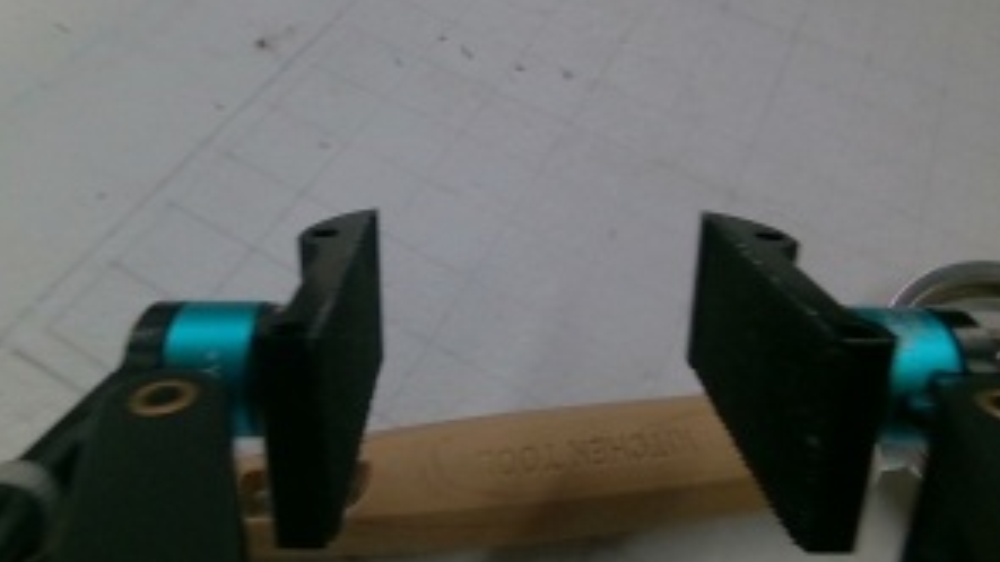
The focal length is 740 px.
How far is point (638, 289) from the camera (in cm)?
17.7
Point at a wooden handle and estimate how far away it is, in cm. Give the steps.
Position in the image: (554, 475)
Edge pixels: (492, 419), (506, 543)
Span in pixels = √((506 − 492)² + (543 − 419)²) = 125 px
Physical span ≈ 2.2 cm
Distance from the camera = focal length × physical span / span in pixels = 740 × 2.2 / 125 = 13.0 cm
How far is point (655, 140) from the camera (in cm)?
20.8
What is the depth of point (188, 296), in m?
0.164
